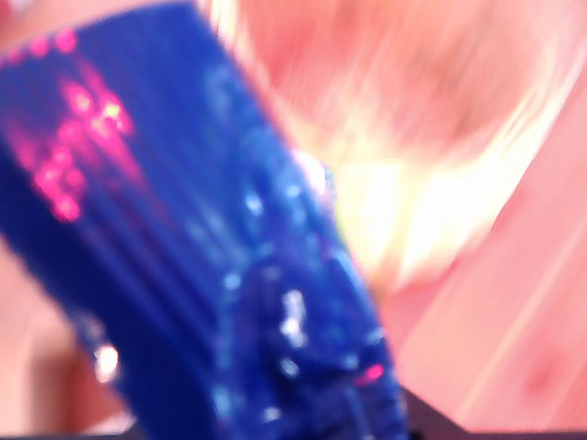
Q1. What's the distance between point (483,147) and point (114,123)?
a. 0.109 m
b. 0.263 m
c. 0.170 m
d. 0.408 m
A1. b

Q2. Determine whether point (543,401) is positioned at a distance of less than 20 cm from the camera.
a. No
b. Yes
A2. a

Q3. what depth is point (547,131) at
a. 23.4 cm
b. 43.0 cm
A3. b

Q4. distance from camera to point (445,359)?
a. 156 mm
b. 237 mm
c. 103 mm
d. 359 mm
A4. d

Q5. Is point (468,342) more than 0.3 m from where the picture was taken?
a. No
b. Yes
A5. b

